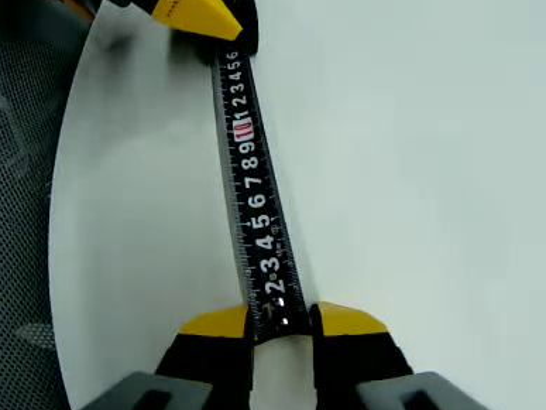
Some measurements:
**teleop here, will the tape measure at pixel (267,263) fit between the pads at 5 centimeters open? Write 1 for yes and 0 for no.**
1

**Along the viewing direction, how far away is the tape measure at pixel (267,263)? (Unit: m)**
0.121 meters.

